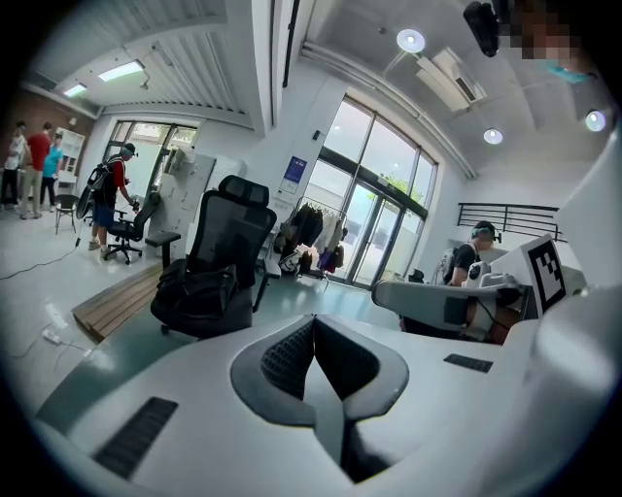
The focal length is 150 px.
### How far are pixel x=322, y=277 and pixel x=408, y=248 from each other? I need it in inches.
110.4 inches

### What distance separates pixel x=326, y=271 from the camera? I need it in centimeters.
318.0 centimeters

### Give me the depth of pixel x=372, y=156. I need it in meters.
3.135 meters

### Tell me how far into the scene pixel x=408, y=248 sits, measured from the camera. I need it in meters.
3.880 meters

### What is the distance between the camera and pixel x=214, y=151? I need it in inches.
84.5 inches

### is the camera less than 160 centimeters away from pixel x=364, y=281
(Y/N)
N

